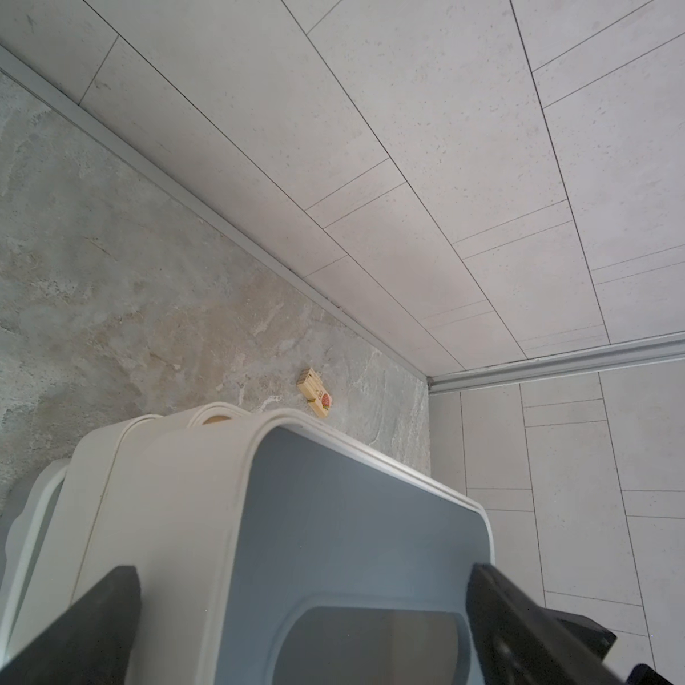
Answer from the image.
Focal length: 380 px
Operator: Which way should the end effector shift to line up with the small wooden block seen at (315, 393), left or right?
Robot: It's right for the small wooden block seen at (315, 393).
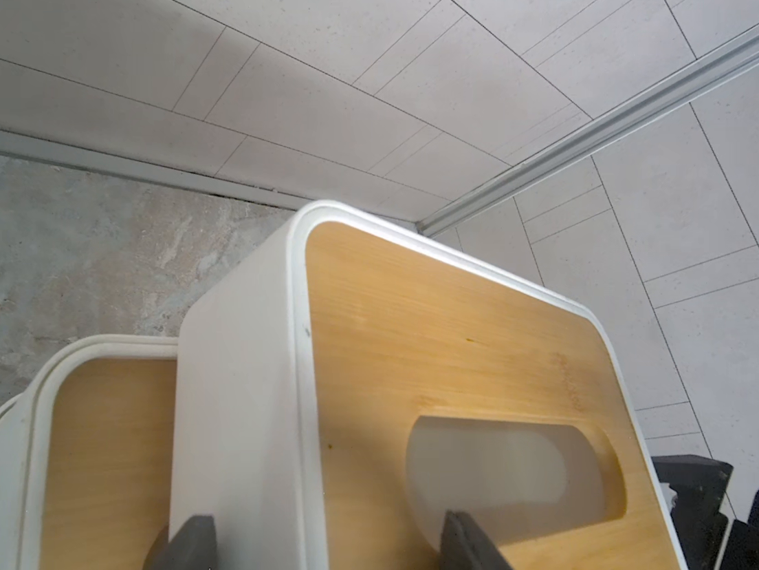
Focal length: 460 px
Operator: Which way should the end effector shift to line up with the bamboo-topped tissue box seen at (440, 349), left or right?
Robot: It's right for the bamboo-topped tissue box seen at (440, 349).
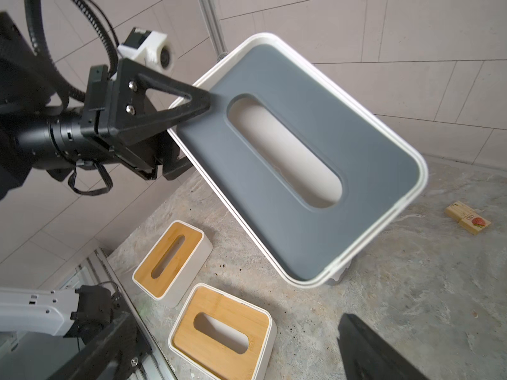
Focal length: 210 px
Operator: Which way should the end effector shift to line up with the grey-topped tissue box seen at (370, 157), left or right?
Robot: It's right for the grey-topped tissue box seen at (370, 157).
